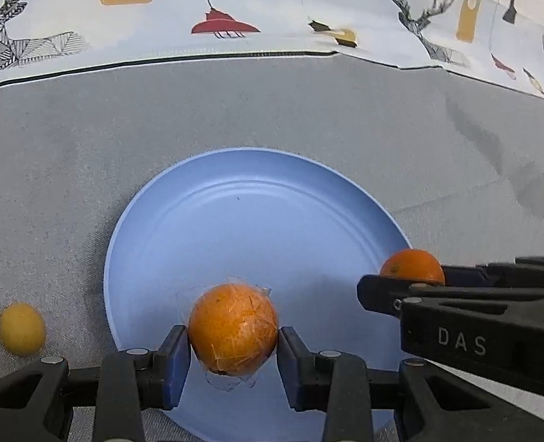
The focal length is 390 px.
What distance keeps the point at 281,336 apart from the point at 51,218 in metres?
0.172

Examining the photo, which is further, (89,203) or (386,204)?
(386,204)

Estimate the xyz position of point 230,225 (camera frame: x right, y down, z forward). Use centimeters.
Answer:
(-2.7, 0.3, 25.3)

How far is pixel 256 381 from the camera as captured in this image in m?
0.201

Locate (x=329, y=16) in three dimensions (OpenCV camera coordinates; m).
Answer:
(0.086, -0.290, 0.497)

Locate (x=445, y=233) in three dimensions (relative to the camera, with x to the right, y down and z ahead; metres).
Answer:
(0.154, 0.010, 0.324)

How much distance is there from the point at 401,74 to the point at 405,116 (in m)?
0.094

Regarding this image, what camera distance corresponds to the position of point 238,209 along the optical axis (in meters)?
0.261

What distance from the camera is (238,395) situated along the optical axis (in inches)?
7.58

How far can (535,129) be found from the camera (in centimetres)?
55.9

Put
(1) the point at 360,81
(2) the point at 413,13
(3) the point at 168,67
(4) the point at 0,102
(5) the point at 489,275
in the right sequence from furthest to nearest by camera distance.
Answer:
1. (2) the point at 413,13
2. (1) the point at 360,81
3. (3) the point at 168,67
4. (4) the point at 0,102
5. (5) the point at 489,275

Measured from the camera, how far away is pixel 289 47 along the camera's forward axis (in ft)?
1.329

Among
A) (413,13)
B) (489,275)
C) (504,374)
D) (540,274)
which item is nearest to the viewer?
(504,374)

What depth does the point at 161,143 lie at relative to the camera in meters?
0.281

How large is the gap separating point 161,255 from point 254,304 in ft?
0.322

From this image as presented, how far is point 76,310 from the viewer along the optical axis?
19.6cm

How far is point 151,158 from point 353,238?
0.157 metres

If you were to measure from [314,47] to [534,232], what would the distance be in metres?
0.332

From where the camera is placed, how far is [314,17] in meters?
0.482

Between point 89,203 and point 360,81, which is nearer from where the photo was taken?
point 89,203

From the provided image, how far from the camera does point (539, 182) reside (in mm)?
412

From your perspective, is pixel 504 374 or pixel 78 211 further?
pixel 78 211

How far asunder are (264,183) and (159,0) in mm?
284
